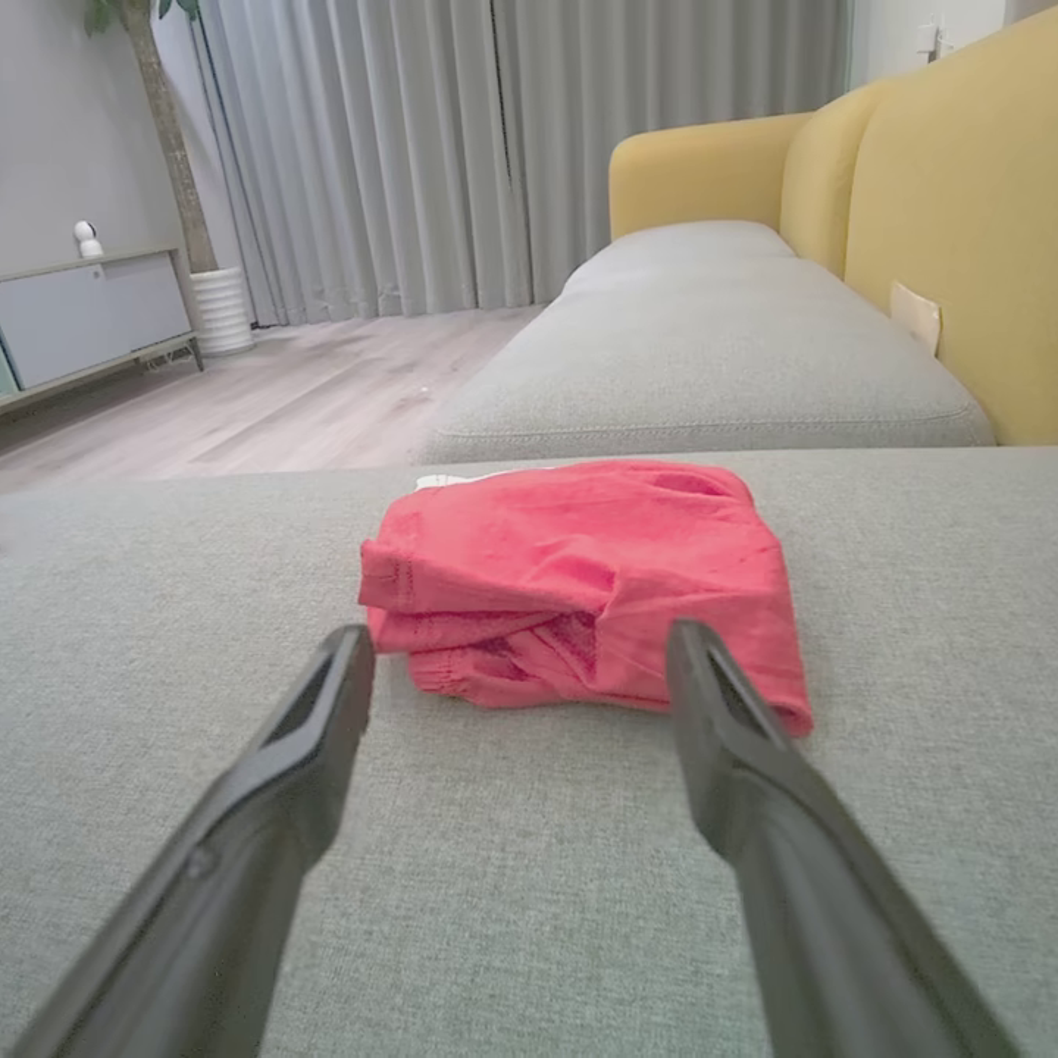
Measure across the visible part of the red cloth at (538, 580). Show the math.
Real size ≈ 14.4 cm
Edges: (362, 564), (790, 604)
Size in pixels = √((790 - 362)² + (604 - 564)²) = 430 px
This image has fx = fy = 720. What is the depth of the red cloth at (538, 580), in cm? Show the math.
Depth = focal length × real size / size in pixels = 720 × 14.4 / 430 = 24.1 cm
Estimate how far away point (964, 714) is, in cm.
23.3
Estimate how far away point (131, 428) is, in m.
2.378
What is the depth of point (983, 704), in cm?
23.5
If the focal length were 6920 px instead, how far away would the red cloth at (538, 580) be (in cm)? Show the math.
Depth = focal length × real size / size in pixels = 6920 × 14.4 / 430 = 231.7 cm
